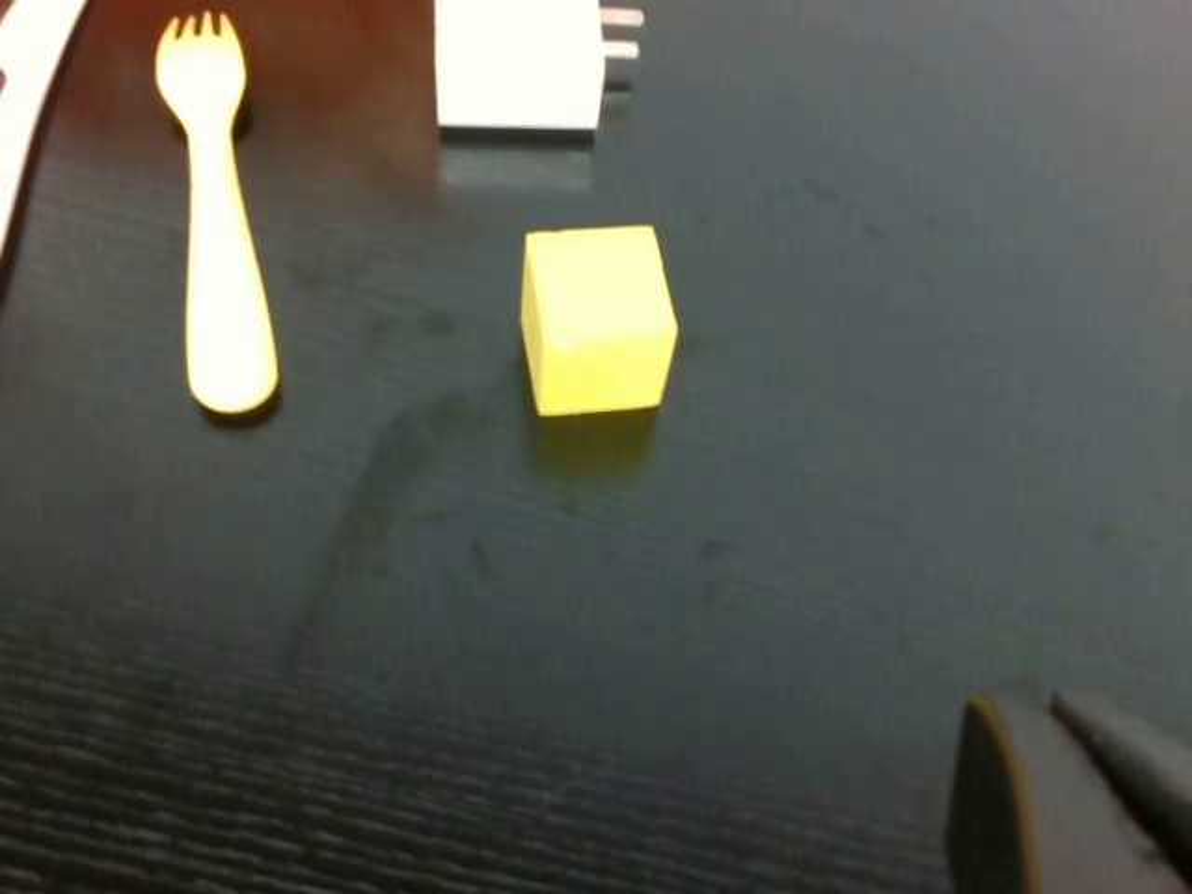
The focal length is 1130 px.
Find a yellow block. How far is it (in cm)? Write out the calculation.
Location: (596, 317)
Edge pixels: (592, 227), (604, 411)
Span in the image = sqrt((604 - 592)^2 + (411 - 227)^2) = 184 px
Actual span ≈ 5.1 cm
Depth = focal length * actual span / span in the image = 1130 * 5.1 / 184 = 31.3 cm
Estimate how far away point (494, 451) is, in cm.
31.0
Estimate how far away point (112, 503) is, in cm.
28.9
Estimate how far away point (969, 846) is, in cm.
11.2
